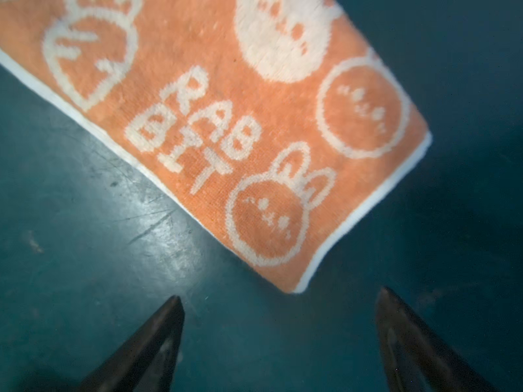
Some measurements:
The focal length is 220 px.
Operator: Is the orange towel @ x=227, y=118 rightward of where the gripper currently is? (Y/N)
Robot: N
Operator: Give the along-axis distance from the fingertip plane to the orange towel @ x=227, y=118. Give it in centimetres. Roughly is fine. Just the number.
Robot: 6
